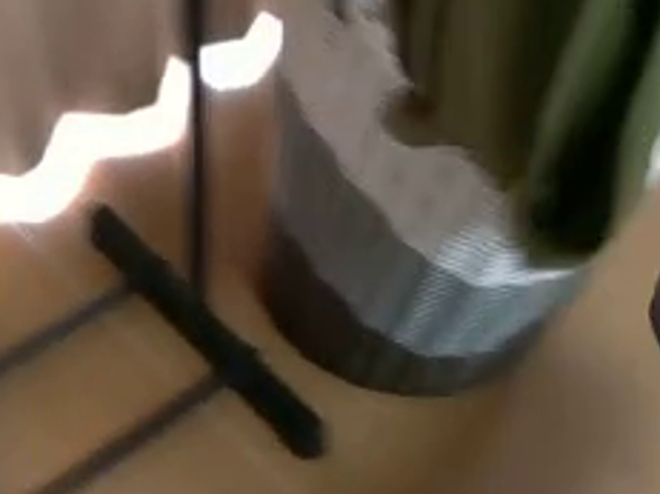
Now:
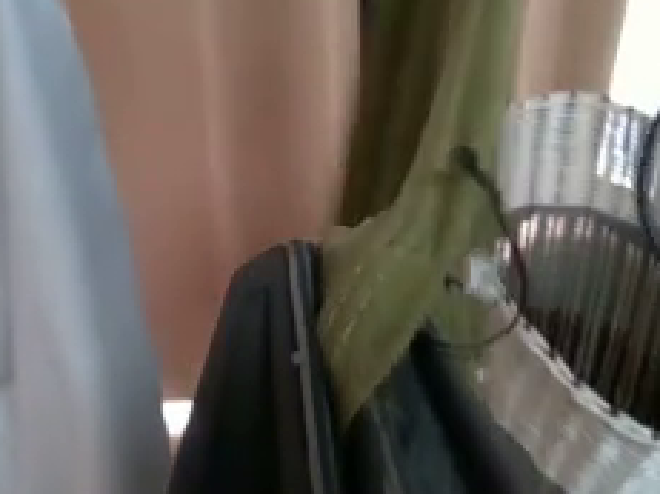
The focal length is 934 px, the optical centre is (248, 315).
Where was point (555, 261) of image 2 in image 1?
hidden
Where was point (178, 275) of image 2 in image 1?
out of view
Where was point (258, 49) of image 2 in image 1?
out of view
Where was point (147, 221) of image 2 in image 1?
out of view
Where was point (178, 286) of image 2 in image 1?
out of view
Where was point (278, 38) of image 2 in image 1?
out of view
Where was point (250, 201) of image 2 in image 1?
out of view
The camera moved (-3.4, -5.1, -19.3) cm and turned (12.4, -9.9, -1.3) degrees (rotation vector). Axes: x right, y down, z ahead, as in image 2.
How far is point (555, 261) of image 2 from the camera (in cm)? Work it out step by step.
Match in image 1: hidden, so can't triangulate
Depth by eye ≈ 125.0 cm
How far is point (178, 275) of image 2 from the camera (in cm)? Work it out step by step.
Match in image 1: out of view, so can't triangulate
Depth by eye ≈ 115.9 cm
